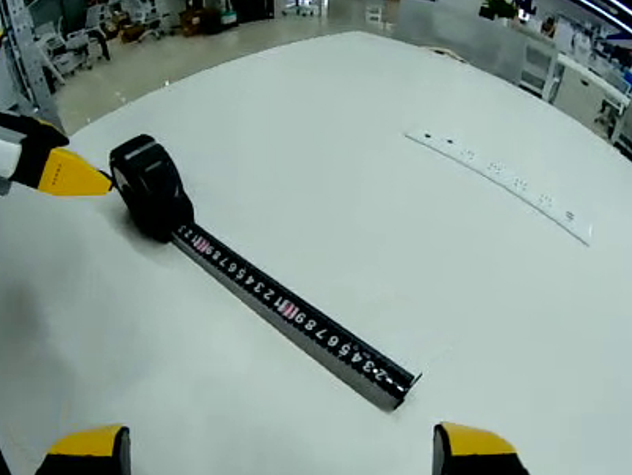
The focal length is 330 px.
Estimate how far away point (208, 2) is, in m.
3.58
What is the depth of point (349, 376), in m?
0.21
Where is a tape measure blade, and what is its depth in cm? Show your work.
Position in the image: (295, 314)
Opposite edges: (278, 329), (300, 296)
Apparent span = sqrt((300 - 278)^2 + (329 - 296)^2) = 40 px
Real span ≈ 2.8 cm
Distance = focal length * real span / apparent span = 330 * 2.8 / 40 = 23.1 cm
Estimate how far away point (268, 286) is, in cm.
25.0
